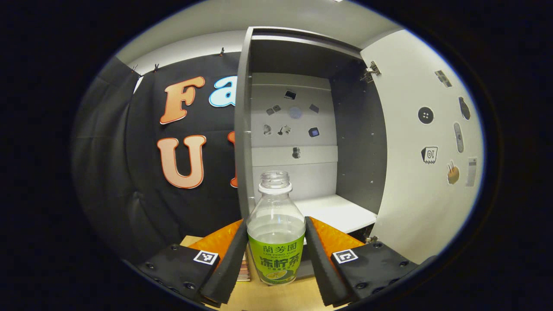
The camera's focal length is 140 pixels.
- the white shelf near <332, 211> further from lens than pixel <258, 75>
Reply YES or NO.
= NO
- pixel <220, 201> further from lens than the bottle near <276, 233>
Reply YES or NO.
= YES
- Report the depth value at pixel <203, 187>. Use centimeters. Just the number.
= 63.3
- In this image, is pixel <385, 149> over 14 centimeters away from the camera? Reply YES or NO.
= YES
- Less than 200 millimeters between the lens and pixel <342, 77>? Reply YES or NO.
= NO
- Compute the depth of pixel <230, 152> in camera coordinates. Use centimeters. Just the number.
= 64.7
